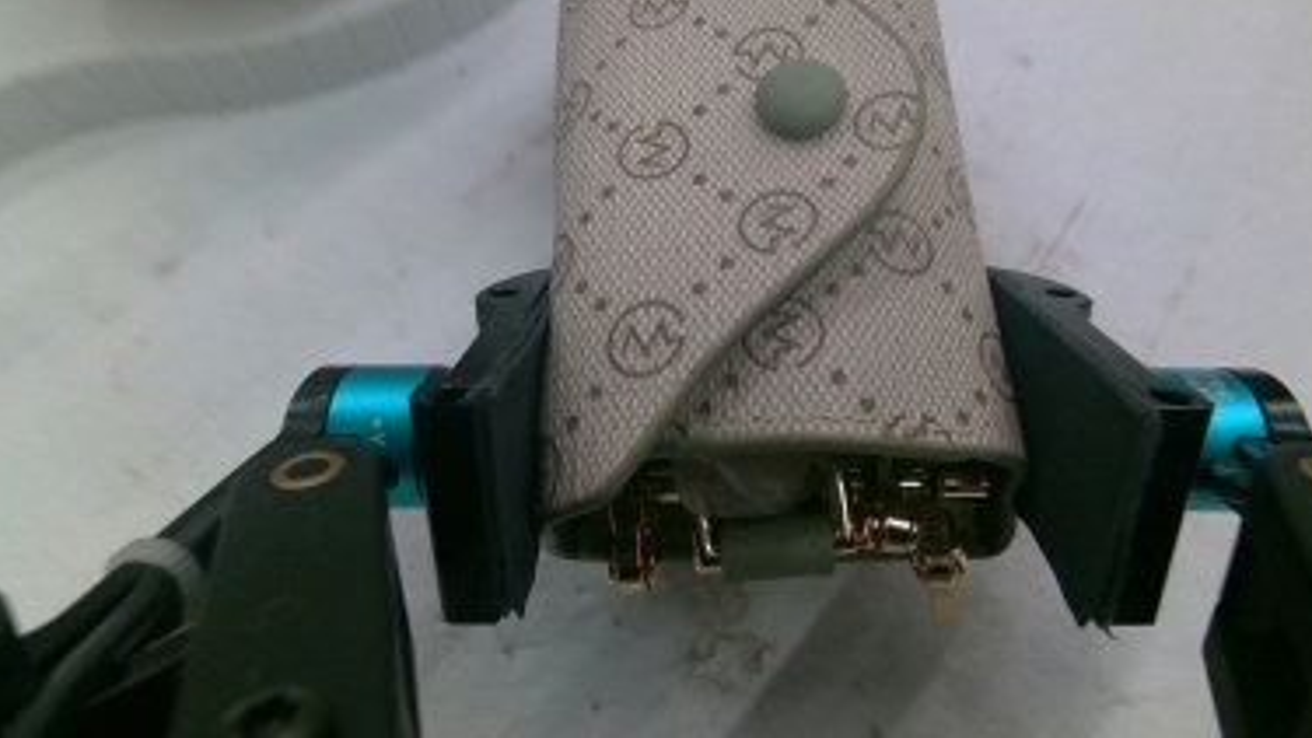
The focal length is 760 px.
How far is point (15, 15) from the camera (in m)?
0.16
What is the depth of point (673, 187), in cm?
7.9
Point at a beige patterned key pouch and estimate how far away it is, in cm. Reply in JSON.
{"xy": [781, 431], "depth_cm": 7.2}
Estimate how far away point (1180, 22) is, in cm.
17.6
